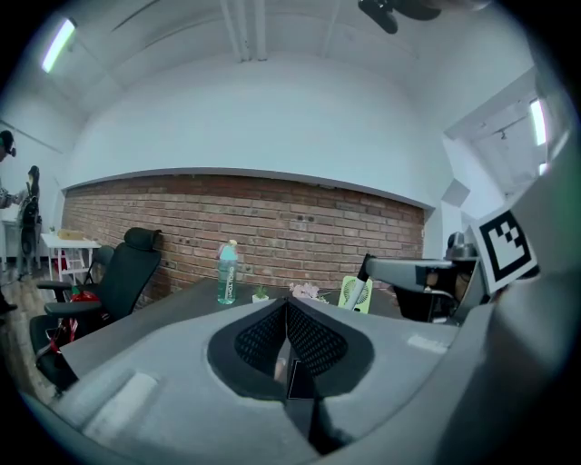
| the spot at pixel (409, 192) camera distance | 0.813 m |
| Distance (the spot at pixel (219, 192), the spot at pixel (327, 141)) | 0.804 m |
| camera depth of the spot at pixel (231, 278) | 0.547 m |
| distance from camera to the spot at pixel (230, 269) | 0.541 m |
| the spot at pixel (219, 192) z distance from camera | 0.859 m |
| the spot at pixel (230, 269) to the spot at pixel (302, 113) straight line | 1.092 m |
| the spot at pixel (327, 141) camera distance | 0.789 m |
